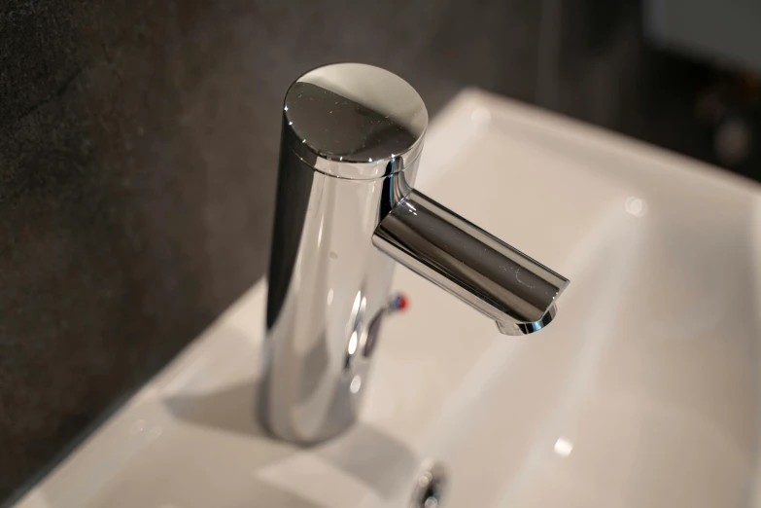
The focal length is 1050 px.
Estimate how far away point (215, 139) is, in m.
0.470
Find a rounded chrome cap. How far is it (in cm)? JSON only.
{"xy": [354, 121], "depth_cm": 36.8}
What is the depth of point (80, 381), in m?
0.452
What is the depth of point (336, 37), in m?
0.525
